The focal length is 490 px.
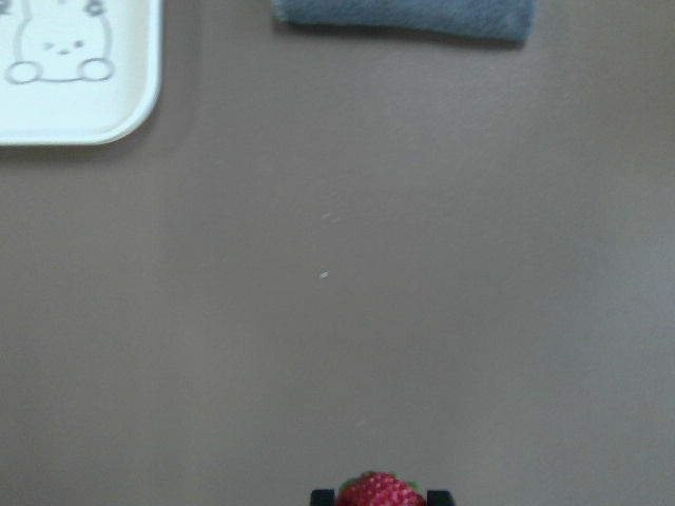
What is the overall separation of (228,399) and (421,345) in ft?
0.315

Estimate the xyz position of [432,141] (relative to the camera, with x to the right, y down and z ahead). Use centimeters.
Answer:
(4.4, -5.2, 22.9)

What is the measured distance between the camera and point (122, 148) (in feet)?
0.808

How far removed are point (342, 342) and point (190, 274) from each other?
8.1cm

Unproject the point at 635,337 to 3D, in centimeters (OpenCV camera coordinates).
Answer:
(13.1, 3.8, 21.6)

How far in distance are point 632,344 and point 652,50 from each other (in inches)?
5.24

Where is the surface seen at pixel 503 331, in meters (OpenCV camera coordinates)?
(0.075, 0.036, 0.222)

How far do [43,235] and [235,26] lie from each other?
144 mm

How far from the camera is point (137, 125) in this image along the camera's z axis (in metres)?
0.245

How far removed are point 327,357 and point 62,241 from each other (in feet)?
0.482

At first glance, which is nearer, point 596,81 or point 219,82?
point 596,81

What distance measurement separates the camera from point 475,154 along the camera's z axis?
22.6cm

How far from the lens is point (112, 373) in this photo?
24.2 centimetres

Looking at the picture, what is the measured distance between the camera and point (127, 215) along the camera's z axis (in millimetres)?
244

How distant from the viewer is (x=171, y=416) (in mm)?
238

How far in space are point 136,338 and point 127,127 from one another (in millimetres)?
104

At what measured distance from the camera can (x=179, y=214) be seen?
0.241 metres

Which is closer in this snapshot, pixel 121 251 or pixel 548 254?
pixel 548 254

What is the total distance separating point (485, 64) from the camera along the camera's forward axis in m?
0.227

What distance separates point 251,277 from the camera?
0.774ft
